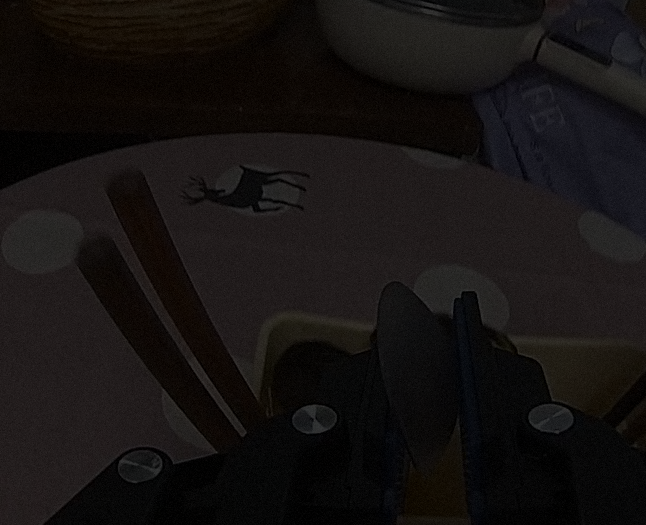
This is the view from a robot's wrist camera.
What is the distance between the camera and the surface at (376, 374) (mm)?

99 millimetres.

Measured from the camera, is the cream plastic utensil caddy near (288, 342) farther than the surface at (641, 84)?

No.

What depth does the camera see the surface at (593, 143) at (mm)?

602 millimetres.

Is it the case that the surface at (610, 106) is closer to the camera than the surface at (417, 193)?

No.

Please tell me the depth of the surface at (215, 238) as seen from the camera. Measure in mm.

431 millimetres.

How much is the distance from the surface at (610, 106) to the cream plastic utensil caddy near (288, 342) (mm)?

554 millimetres.

